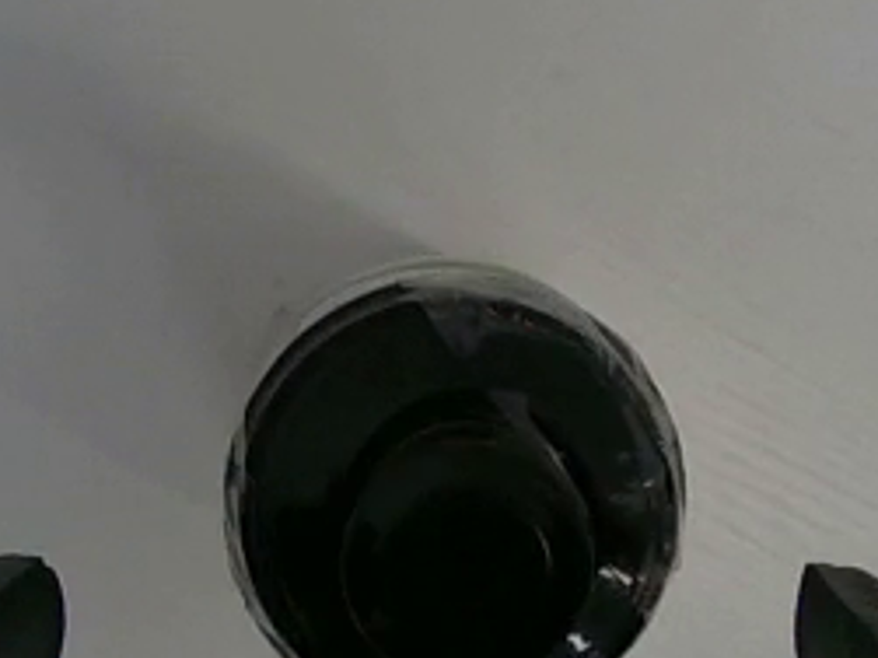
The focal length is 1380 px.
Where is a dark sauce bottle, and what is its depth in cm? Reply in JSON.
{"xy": [452, 477], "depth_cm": 13.4}
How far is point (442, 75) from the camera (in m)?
0.270
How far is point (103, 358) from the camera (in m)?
0.270
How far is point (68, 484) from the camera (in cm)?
27.2
